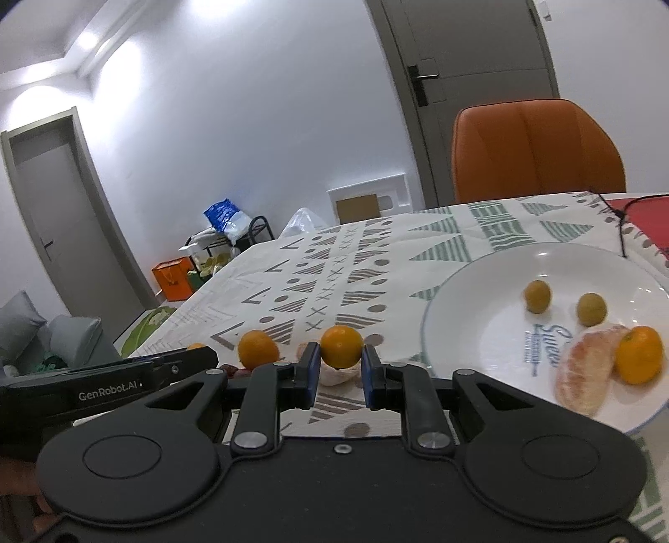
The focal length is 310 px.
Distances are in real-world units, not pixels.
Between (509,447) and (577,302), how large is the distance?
0.703ft

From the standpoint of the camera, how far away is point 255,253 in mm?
591

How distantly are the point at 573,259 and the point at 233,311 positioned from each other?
1.301ft

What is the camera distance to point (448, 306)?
235 mm

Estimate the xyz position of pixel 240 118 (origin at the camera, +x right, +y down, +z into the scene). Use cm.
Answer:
(-62.5, -96.1, 166.2)

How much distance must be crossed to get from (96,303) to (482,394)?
2824 millimetres

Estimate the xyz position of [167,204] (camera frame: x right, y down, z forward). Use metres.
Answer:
(-1.358, -0.549, 2.101)

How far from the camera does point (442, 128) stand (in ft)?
4.708

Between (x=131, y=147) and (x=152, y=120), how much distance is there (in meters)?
0.345

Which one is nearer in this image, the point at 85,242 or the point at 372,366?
the point at 372,366

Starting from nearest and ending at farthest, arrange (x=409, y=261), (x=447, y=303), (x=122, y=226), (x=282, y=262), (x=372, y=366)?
(x=372, y=366) → (x=447, y=303) → (x=409, y=261) → (x=282, y=262) → (x=122, y=226)

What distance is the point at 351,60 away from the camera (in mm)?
1360

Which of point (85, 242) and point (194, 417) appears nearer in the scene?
point (194, 417)

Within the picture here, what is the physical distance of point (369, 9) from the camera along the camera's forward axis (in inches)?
46.15

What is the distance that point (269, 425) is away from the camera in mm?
62

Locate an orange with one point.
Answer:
(639, 353)

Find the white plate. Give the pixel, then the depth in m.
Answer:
(468, 299), 0.245 m

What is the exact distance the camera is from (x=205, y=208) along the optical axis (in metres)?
2.043

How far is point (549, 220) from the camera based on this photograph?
13.74 inches
